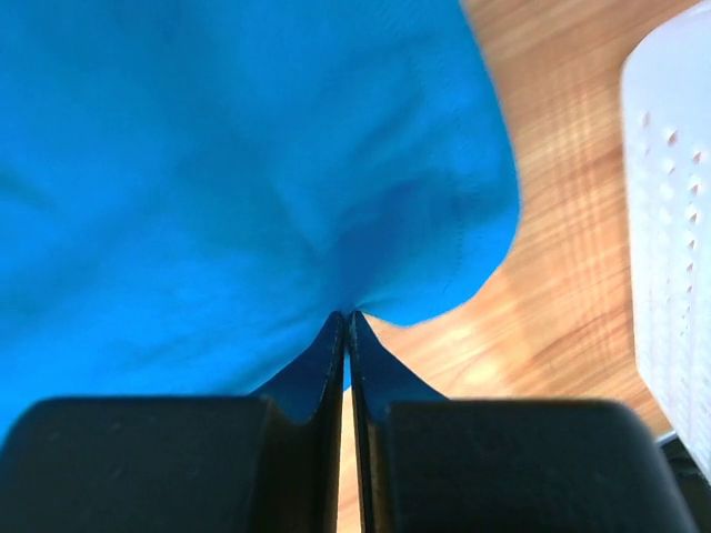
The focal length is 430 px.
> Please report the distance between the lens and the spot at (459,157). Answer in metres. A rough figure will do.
Depth: 0.15 metres.
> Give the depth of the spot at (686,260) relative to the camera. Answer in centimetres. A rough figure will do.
Approximately 15 centimetres.
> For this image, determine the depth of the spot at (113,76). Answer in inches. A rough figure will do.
The spot at (113,76) sits about 4 inches away.
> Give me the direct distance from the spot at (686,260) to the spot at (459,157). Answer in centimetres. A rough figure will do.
roughly 9 centimetres
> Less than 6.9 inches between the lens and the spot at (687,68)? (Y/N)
Y.
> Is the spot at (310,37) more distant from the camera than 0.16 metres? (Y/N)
N.
